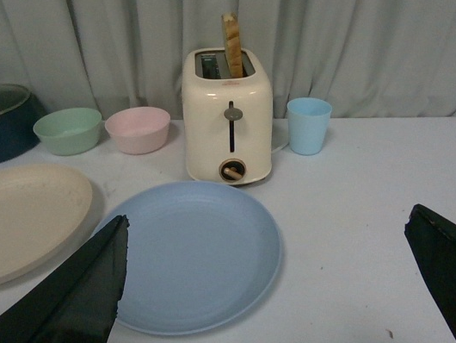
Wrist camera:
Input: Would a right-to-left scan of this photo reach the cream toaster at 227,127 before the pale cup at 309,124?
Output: no
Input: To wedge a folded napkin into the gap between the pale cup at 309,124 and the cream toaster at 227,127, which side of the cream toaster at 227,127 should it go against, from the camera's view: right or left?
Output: right
